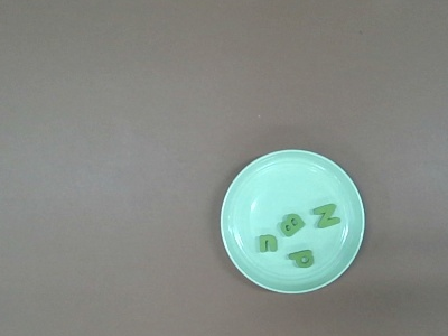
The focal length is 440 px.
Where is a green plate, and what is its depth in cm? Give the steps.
Pixel: (292, 208)
Edge pixels: (221, 221), (364, 221)
Apparent size = 364 - 221 = 143 px
Physical size ~ 20.0 cm
Depth = focal length * physical size / apparent size = 440 * 20.0 / 143 = 61.5 cm
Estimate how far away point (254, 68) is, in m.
0.620
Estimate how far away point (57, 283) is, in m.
0.630
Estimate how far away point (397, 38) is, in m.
0.620
